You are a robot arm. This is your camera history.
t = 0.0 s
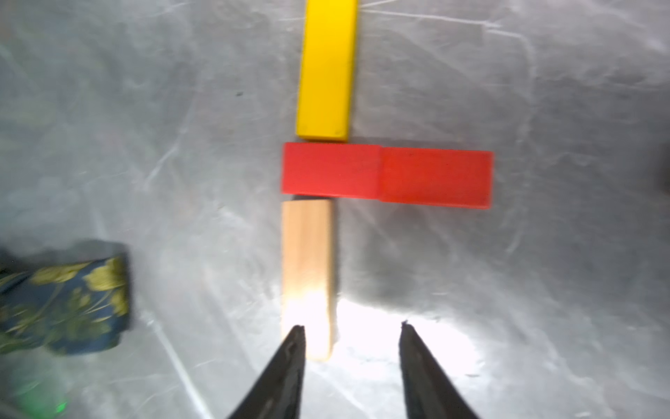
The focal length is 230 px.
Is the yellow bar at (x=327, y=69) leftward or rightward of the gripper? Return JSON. {"value": "left"}
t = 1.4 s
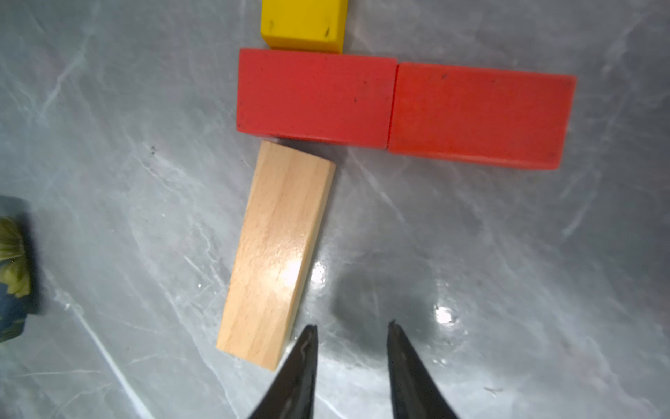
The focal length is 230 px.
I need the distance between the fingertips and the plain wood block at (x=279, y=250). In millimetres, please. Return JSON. {"value_mm": 43}
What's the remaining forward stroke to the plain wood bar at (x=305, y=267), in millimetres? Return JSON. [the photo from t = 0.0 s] {"value_mm": 47}
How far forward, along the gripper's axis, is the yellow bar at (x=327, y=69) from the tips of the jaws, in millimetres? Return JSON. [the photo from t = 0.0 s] {"value_mm": 95}
